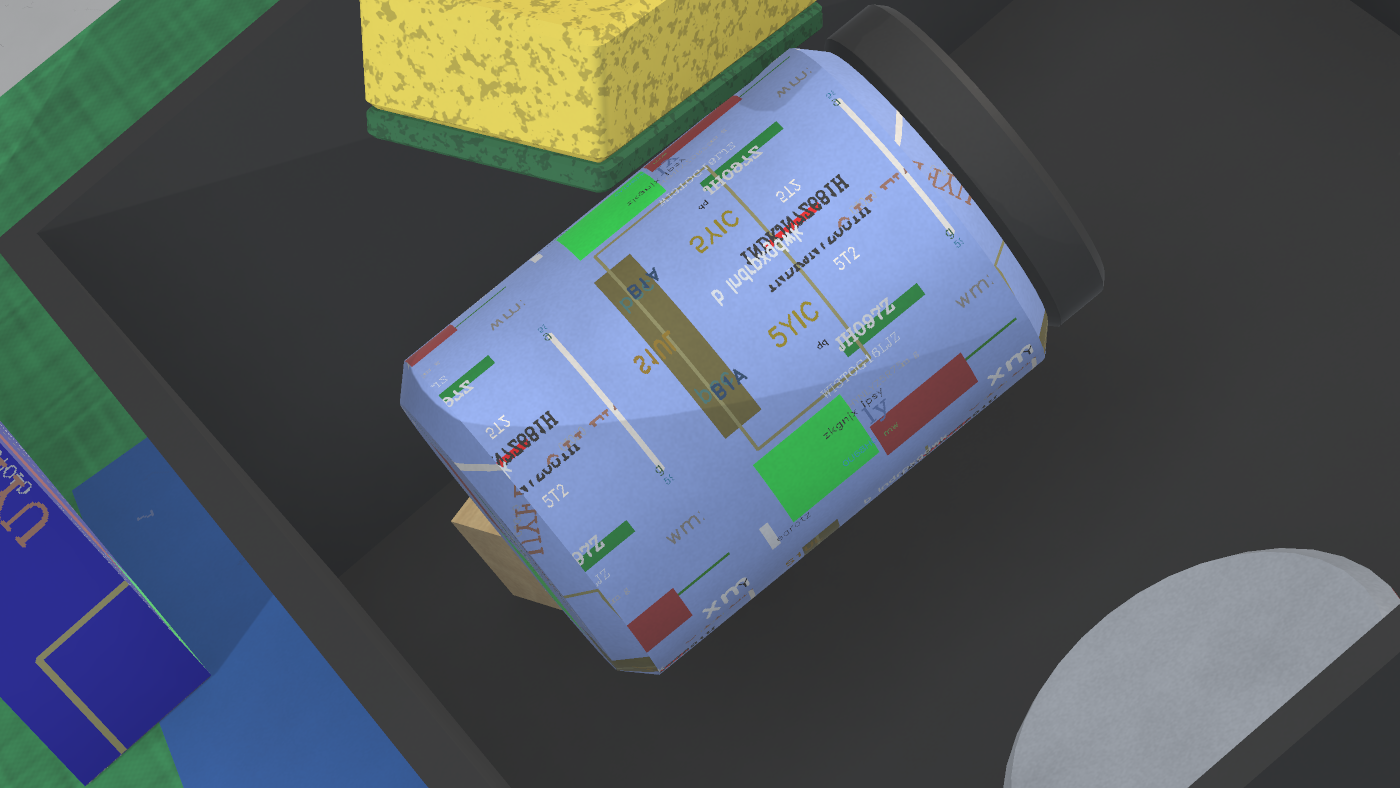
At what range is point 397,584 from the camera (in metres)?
1.265

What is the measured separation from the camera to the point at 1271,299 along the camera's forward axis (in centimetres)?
117.5

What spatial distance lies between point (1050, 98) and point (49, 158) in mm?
317

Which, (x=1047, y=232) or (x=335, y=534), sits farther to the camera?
(x=335, y=534)

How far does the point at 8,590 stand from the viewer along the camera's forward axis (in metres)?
1.250

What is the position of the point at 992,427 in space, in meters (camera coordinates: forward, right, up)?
(1.194, 0.060, -0.007)

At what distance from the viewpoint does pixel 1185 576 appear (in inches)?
42.51

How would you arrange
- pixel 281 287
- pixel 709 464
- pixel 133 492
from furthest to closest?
pixel 133 492, pixel 281 287, pixel 709 464

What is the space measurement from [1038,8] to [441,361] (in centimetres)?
20.7

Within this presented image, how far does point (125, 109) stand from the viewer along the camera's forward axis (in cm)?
146.0

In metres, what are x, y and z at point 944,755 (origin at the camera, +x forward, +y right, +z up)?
(1.136, 0.048, -0.071)

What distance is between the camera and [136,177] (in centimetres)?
121.3

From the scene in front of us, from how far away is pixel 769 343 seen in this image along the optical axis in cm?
112.1

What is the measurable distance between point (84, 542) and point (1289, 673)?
1.038ft

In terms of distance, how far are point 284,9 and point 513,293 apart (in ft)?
0.356

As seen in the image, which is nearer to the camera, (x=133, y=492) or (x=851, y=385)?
(x=851, y=385)

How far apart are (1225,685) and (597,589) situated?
134 millimetres

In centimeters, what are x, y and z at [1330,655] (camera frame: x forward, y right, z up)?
(104.6, 11.4, -4.7)

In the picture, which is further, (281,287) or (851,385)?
(281,287)

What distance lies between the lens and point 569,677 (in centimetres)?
121.2

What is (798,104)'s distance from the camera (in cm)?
113.6

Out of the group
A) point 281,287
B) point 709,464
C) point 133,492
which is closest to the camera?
point 709,464

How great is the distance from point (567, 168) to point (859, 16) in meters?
0.077
